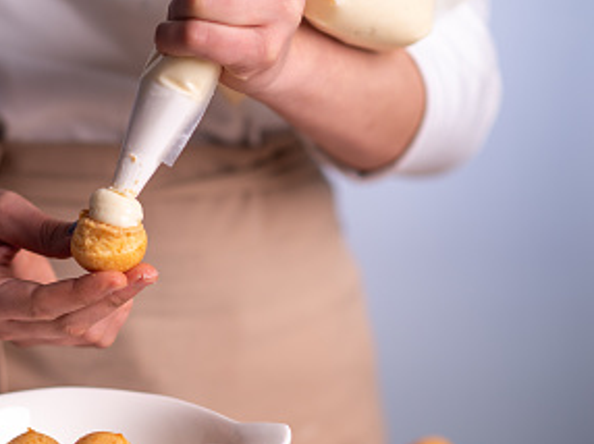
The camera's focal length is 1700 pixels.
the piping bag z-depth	33.4 inches
